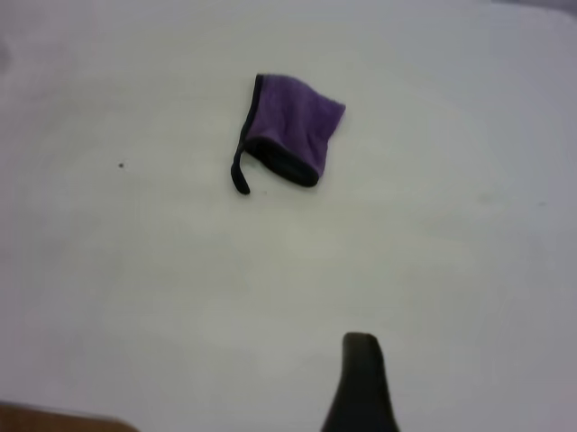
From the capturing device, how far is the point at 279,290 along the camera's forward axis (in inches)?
19.86

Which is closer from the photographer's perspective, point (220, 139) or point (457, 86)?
point (220, 139)

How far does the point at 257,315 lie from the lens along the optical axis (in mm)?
491

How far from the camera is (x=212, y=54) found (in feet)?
2.162

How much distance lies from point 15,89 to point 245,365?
40.8cm

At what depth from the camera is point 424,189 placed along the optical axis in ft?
1.869

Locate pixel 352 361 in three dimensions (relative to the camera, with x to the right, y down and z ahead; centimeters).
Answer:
(1.4, 2.8, 10.9)

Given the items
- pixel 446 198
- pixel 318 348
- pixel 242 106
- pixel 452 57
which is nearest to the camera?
pixel 318 348

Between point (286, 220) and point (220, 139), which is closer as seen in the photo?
point (286, 220)

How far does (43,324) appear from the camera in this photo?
480 mm

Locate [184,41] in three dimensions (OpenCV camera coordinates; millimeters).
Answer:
(-120, -217, 668)

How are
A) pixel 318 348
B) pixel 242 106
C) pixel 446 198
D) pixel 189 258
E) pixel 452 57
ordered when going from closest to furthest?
1. pixel 318 348
2. pixel 189 258
3. pixel 446 198
4. pixel 242 106
5. pixel 452 57

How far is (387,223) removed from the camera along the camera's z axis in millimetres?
547

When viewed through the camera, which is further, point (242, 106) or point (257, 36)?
point (257, 36)

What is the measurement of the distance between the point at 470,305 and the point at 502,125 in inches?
9.04

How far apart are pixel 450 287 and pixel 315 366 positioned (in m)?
0.149

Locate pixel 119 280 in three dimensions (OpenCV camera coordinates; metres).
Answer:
(-0.150, 0.055, 0.503)

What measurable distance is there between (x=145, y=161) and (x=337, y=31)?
298 millimetres

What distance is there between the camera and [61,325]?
48.0 cm

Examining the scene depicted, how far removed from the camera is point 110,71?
0.637 metres

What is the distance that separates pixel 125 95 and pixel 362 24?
0.307m

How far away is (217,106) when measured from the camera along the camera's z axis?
0.617 meters

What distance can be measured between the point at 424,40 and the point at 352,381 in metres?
0.657
